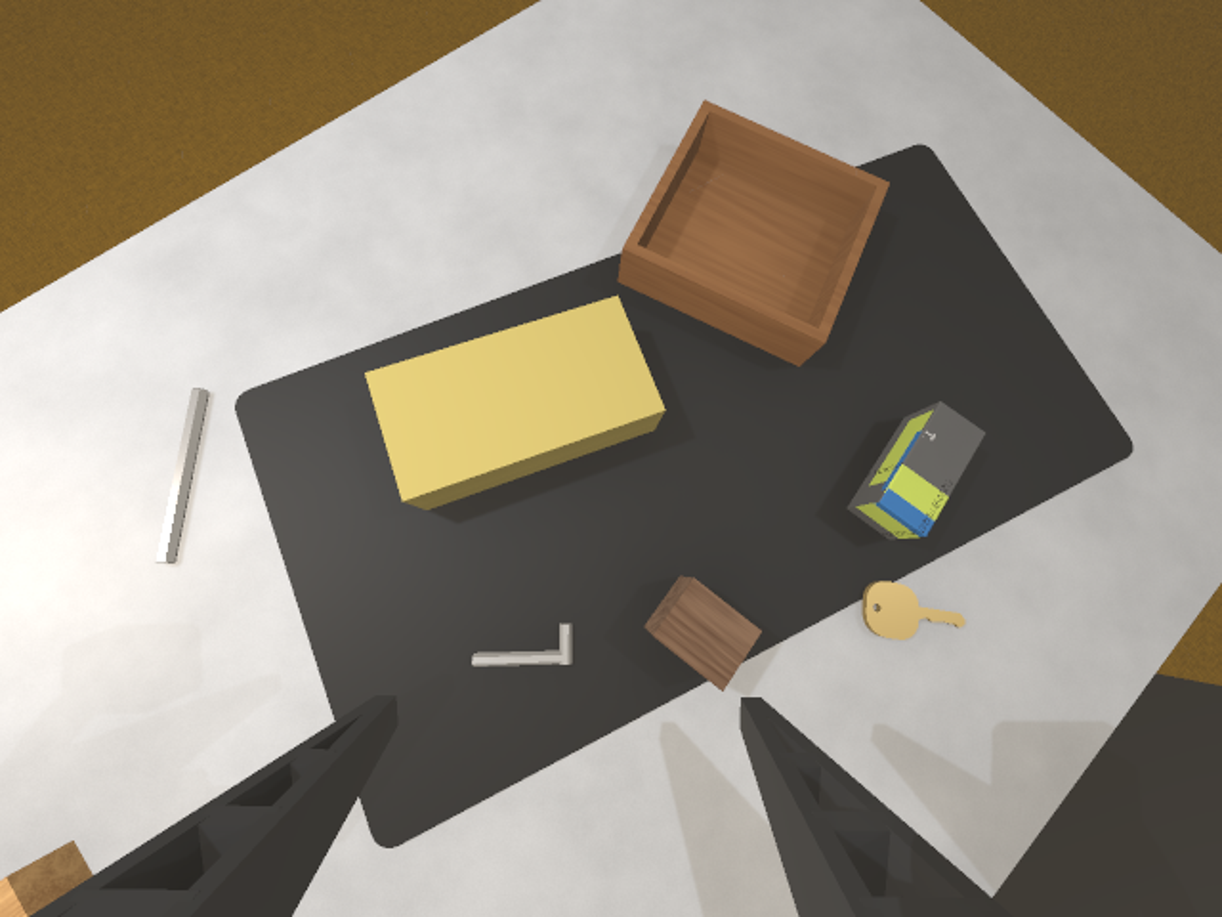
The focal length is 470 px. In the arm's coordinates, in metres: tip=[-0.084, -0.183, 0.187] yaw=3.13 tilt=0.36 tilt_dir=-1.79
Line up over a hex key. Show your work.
Hex key: pixel (529, 656)
Spot straight below the gripper: (574, 627)
Gap right in the picture ≈ -0.021 m
Gap up in the picture ≈ -0.011 m
Picture right, in the arm's axes = (cos(yaw), sin(yaw)) = (cos(3.13), sin(3.13)) = (-1.000, 0.012)
Picture up, in the arm's axes = (-sin(yaw), cos(yaw)) = (-0.012, -1.000)
Move = gap right × picture right + gap up × picture up = -0.021 × (-1.000, 0.012) + (-0.011) × (-0.012, -1.000) = (0.021, 0.011) m
New position = tip + move = (-0.084, -0.183) + (0.021, 0.011) = (-0.063, -0.172) m
Length of the move = √(0.021² + 0.011²) = 0.024 m
Already lined up (within 0.02 m)? 0.024 ≥ 0.02, so no
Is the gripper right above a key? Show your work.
Key: pixel (900, 612)
Spot straight below the gripper: (574, 627)
Gap right in the picture ≈ 0.161 m
Gap up in the picture ≈ 0.007 m
Picture right, in the arm's axes = (cos(yaw), sin(yaw)) = (cos(3.13), sin(3.13)) = (-1.000, 0.012)
Picture up, in the arm's axes = (-sin(yaw), cos(yaw)) = (-0.012, -1.000)
Move = gap right × picture right + gap up × picture up = 0.161 × (-1.000, 0.012) + 0.007 × (-0.012, -1.000) = (-0.161, -0.005) m
New position = tip + move = (-0.084, -0.183) + (-0.161, -0.005) = (-0.245, -0.188) m
Length of the move = √((-0.161)² + (-0.005)²) = 0.161 m
Lined up (within 0.02 m)? 0.161 ≥ 0.02, so no
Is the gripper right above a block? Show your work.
Block: pixel (703, 631)
Spot straight below the gripper: (574, 627)
Gap right in the picture ≈ 0.055 m
Gap up in the picture ≈ 0.002 m
Picture right, in the arm's axes = (cos(yaw), sin(yaw)) = (cos(3.13), sin(3.13)) = (-1.000, 0.012)
Picture up, in the arm's axes = (-sin(yaw), cos(yaw)) = (-0.012, -1.000)
Move = gap right × picture right + gap up × picture up = 0.055 × (-1.000, 0.012) + 0.002 × (-0.012, -1.000) = (-0.055, -0.001) m
New position = tip + move = (-0.084, -0.183) + (-0.055, -0.001) = (-0.139, -0.184) m
Length of the move = √((-0.055)² + (-0.001)²) = 0.055 m
Lined up (within 0.02 m)? 0.055 ≥ 0.02, so no
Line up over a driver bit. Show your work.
Driver bit: pixel (182, 476)
Spot straight below the gripper: (574, 627)
Gap right in the picture ≈ -0.188 m
Gap up in the picture ≈ 0.071 m
Picture right, in the arm's axes = (cos(yaw), sin(yaw)) = (cos(3.13), sin(3.13)) = (-1.000, 0.012)
Picture up, in the arm's axes = (-sin(yaw), cos(yaw)) = (-0.012, -1.000)
Move = gap right × picture right + gap up × picture up = -0.188 × (-1.000, 0.012) + 0.071 × (-0.012, -1.000) = (0.187, -0.073) m
New position = tip + move = (-0.084, -0.183) + (0.187, -0.073) = (0.103, -0.256) m
Length of the move = √(0.187² + (-0.073)²) = 0.201 m
Already lined up (within 0.02 m)? 0.201 ≥ 0.02, so no
